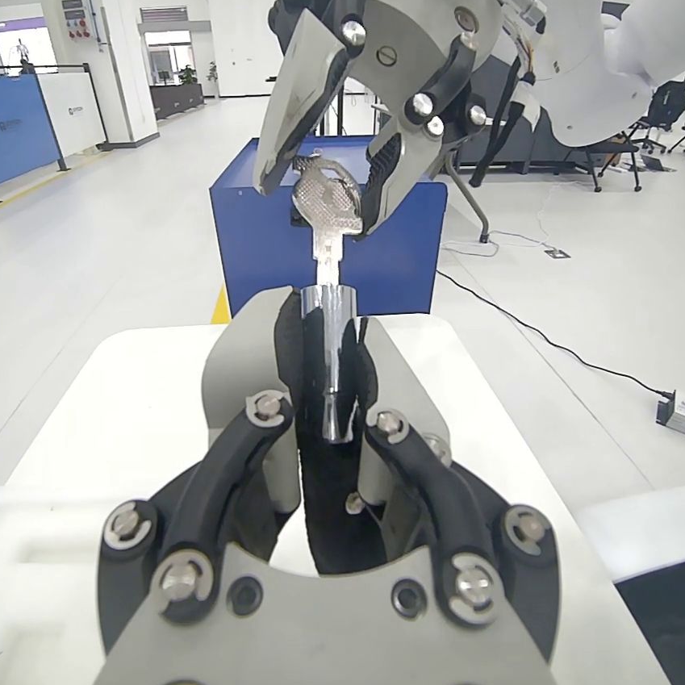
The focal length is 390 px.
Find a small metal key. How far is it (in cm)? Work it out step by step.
Position in the image: (328, 204)
Endpoints: (306, 222), (361, 216)
Size in pixels = sqrt((361 - 306)^2 + (222 - 216)^2) = 55 px
Actual size: about 2.0 cm
Distance from the camera = focal length * actual size / size in pixels = 390 * 2.0 / 55 = 14.2 cm
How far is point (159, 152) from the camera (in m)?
5.198
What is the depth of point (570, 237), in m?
2.647
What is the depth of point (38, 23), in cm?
472.0
